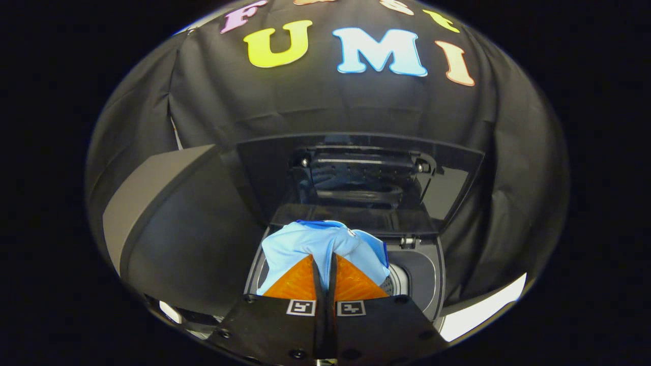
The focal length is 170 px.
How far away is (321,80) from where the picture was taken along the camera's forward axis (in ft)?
1.718

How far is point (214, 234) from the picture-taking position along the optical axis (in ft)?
0.759

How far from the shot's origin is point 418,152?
19.9cm

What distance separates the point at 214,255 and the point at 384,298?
288 mm

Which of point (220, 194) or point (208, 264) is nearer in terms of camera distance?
point (208, 264)

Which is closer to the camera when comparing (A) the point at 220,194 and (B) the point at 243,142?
(B) the point at 243,142

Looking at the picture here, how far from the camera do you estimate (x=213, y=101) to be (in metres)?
0.535

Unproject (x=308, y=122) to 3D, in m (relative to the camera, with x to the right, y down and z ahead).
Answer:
(-0.092, -0.326, 0.649)

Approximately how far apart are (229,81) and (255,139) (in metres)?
0.660

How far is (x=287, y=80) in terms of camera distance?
53.0 centimetres

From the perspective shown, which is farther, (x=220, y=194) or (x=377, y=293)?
(x=220, y=194)

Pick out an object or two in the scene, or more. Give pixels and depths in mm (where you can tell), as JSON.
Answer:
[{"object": "dark washing machine", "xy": [427, 274], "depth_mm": 241}, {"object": "light blue garment", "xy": [305, 244]}]

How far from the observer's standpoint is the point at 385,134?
19.7 centimetres

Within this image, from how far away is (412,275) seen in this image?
0.274 m

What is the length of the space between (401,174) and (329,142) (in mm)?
115

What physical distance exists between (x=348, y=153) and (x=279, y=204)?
18.0 centimetres

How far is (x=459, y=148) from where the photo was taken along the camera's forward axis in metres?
0.183

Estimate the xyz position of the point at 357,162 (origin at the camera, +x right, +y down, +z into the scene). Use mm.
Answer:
(36, -42, 219)
